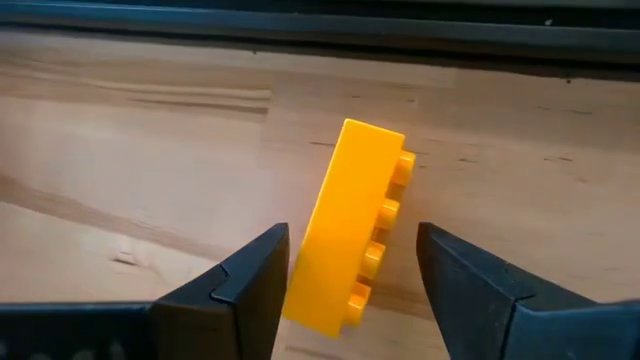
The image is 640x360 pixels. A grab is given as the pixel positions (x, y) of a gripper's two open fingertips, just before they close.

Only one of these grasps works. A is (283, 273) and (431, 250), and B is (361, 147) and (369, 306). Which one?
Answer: A

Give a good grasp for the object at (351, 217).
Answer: [[301, 205], [420, 250]]

